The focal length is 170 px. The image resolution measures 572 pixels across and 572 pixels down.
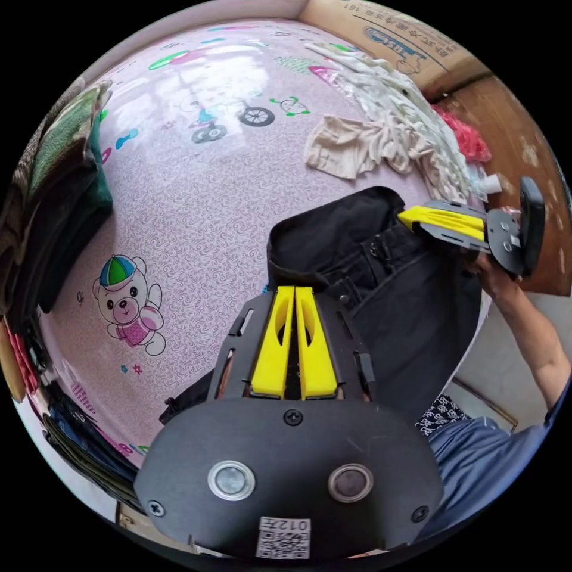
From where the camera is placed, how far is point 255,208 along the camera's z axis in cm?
17.8

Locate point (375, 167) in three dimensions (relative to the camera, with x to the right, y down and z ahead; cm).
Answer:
(14.3, -20.4, 21.2)

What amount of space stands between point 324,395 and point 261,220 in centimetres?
17.8

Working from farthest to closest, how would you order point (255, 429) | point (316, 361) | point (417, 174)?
point (417, 174)
point (316, 361)
point (255, 429)

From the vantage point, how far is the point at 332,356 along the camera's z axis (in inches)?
2.91

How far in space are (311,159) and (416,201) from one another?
0.746 feet

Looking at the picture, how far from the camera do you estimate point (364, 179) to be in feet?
0.69

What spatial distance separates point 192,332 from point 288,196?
0.20 m

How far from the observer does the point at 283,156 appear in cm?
17.8

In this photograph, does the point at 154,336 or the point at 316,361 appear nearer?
the point at 316,361

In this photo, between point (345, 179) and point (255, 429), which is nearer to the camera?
point (255, 429)

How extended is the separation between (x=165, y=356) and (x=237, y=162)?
0.840 ft

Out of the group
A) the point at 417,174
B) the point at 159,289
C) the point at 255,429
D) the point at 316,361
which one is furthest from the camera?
the point at 417,174

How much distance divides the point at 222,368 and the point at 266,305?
0.05 m

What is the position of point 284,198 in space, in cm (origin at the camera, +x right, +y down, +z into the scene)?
(-0.5, -11.0, 18.4)

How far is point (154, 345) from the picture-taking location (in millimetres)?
161

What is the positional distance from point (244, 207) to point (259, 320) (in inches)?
5.66

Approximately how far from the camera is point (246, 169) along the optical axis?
0.17 m

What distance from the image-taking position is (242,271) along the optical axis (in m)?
0.18

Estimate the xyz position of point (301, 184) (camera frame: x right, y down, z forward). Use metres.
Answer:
(0.016, -0.134, 0.188)

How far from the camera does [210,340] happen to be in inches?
6.97

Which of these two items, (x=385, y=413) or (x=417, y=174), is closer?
(x=385, y=413)

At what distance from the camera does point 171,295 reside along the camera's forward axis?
0.535 feet
